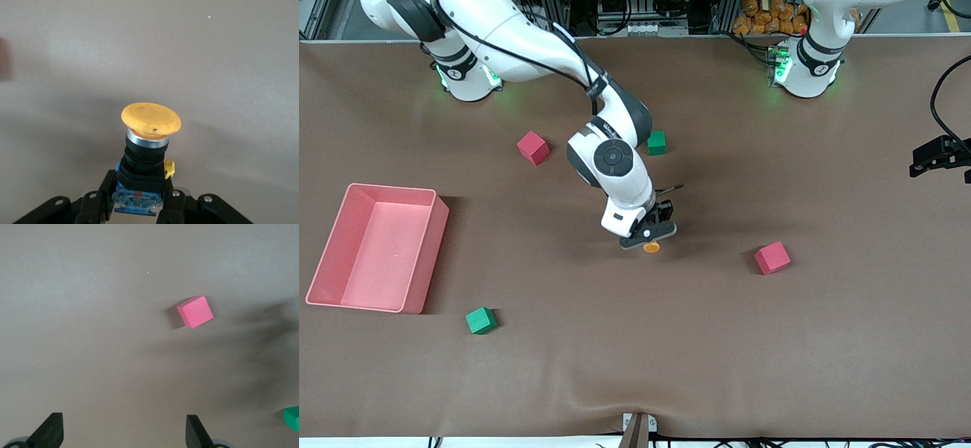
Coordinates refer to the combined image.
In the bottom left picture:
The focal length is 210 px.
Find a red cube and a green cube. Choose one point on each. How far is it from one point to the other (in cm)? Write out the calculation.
Red cube: at (194, 311), depth: about 50.1 cm
Green cube: at (296, 418), depth: about 59.0 cm
Offset across the image: about 42.5 cm
Depth offset = 59.0 - 50.1 = 8.9 cm
Total distance = sqrt(offset across the image^2 + depth offset^2) = sqrt(42.5^2 + 8.9^2) = 43.4 cm
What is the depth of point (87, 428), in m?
0.635
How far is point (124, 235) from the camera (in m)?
0.511
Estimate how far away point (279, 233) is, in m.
0.520
